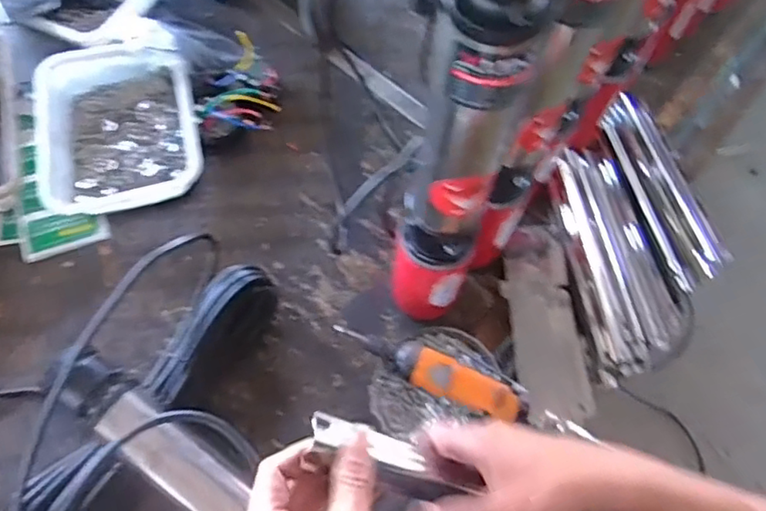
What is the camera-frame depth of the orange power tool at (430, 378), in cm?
62.2
